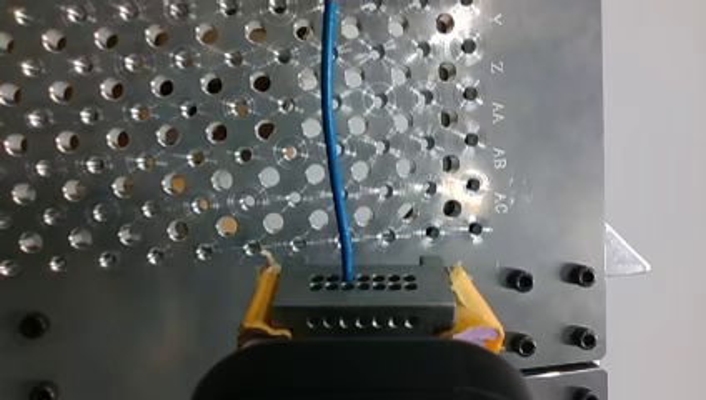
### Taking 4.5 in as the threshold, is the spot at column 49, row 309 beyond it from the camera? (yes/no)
yes

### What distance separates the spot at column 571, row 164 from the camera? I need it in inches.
9.0 in

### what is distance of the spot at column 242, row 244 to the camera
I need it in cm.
21.8 cm

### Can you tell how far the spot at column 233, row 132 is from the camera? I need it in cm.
21.3 cm

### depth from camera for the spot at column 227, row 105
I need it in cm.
21.2 cm

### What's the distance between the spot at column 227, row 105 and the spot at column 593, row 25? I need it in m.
0.165 m

